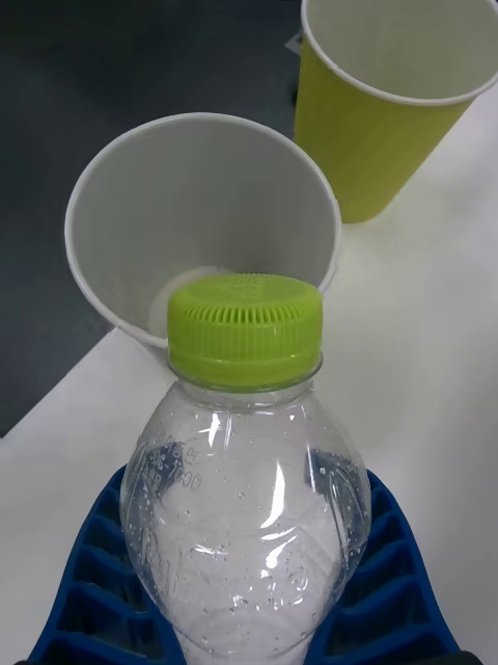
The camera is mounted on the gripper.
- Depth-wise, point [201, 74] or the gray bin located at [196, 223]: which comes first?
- the gray bin located at [196, 223]
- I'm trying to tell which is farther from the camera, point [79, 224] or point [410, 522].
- point [410, 522]
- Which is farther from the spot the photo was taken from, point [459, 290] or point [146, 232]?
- point [459, 290]
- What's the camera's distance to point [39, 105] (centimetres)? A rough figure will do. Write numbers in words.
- sixty-three centimetres
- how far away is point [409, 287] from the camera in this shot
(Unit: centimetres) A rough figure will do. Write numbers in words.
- fifty-six centimetres
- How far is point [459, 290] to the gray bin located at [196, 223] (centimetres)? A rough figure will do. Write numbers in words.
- thirty-seven centimetres
